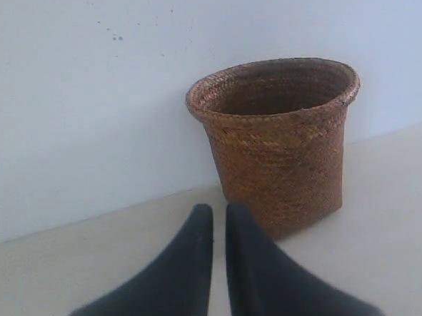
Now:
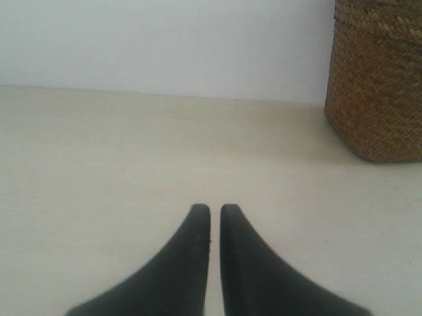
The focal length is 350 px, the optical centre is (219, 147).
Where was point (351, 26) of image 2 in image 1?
[218, 140]
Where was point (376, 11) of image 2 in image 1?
[233, 132]
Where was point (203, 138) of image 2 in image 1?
[118, 269]
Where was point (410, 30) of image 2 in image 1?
[264, 142]
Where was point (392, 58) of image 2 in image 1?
[258, 163]
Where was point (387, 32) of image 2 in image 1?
[247, 146]
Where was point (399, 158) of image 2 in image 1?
[294, 232]
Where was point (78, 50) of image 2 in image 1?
out of view
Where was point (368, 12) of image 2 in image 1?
[226, 133]
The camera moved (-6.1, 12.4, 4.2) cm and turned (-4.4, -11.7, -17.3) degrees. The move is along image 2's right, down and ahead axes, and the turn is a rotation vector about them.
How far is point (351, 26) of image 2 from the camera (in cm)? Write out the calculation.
Match in image 1: (218, 140)
Lens distortion: small
Corrected for the turn = (218, 140) rotated by (4.4, 11.7, 17.3) degrees = (296, 124)
Parallax in y = 124 − 26 = 98 px
Pixels from centre = 124 − 147 = -23 px
Depth = (focal length × move down − pixels from centre × move ahead) / parallax = (350 × 12.4 − (-23) × 4.2) / 98 = (4340 − (-96.6)) / 98 = 4436.6 / 98 = 45.3 cm
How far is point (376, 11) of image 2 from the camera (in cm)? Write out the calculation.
Match in image 1: (233, 132)
Lens distortion: small
Corrected for the turn = (233, 132) rotated by (4.4, 11.7, 17.3) degrees = (314, 120)
Parallax in y = 120 − 11 = 109 px
Pixels from centre = 120 − 147 = -27 px
Depth = (focal length × move down − pixels from centre × move ahead) / parallax = (350 × 12.4 − (-27) × 4.2) / 109 = (4340 − (-113.4)) / 109 = 4453.4 / 109 = 40.9 cm
